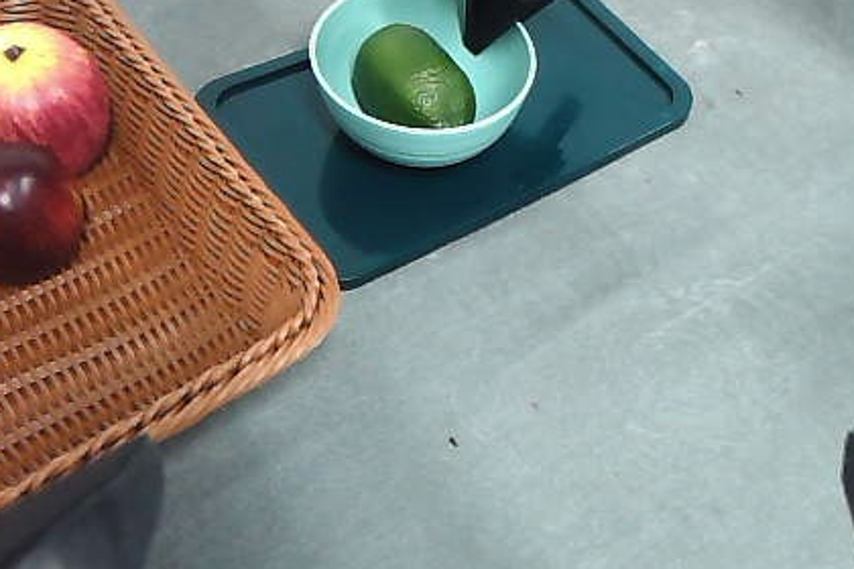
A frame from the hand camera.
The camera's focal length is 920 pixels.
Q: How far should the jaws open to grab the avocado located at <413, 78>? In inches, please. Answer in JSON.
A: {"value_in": 2.4}
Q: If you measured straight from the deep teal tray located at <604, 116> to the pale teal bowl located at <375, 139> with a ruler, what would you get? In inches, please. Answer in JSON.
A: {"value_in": 5.9}
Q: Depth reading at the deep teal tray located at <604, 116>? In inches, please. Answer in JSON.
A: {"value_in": 21.9}
